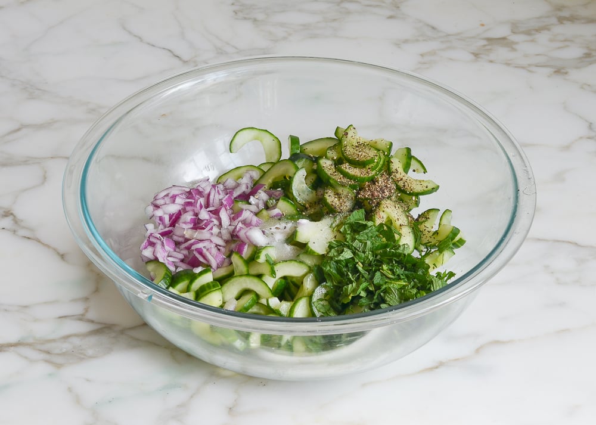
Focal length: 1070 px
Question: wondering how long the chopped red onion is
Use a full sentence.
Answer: Lengthwise, the chopped red onion comes in at around 3 inches.

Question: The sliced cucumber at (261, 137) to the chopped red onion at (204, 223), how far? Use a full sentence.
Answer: The segment joining the sliced cucumber at (261, 137) and the chopped red onion at (204, 223) has a length of 4 inches.

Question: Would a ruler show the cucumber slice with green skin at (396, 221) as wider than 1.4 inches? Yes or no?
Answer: no

